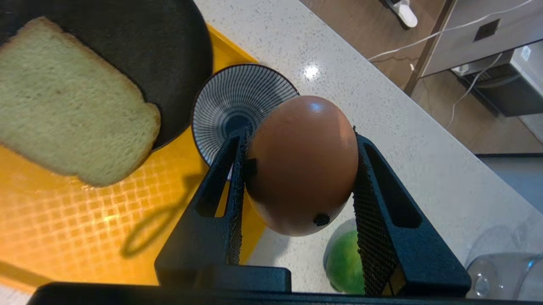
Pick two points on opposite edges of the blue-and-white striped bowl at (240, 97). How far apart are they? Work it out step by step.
True size: about 9.7 cm
Endpoints: (193, 135), (274, 70)
Apparent size = sqrt((274 - 193)^2 + (135 - 70)^2) = 104 px
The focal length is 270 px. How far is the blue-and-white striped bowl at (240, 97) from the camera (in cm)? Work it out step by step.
Distance = focal length * true size / apparent size = 270 * 9.7 / 104 = 25.2 cm
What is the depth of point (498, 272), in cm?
41.0
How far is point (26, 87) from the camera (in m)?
0.212
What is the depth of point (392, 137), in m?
0.385
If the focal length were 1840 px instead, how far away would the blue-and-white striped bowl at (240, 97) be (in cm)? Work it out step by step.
Distance = focal length * true size / apparent size = 1840 * 9.7 / 104 = 171.6 cm
